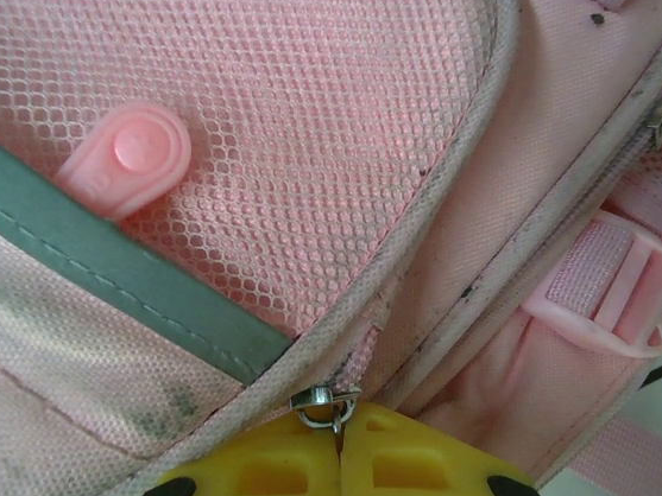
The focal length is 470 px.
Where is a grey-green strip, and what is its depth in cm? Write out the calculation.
Location: (99, 245)
Opposite edges: (81, 286), (117, 230)
Span in the image = √((117 − 81)² + (286 − 230)²) = 67 px
Actual span ≈ 1.1 cm
Distance from the camera = focal length × actual span / span in the image = 470 × 1.1 / 67 = 7.7 cm
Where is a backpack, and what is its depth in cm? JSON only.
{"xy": [395, 146], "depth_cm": 9.1}
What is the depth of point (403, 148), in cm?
9.0
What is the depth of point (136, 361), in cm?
7.8
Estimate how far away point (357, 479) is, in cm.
6.2
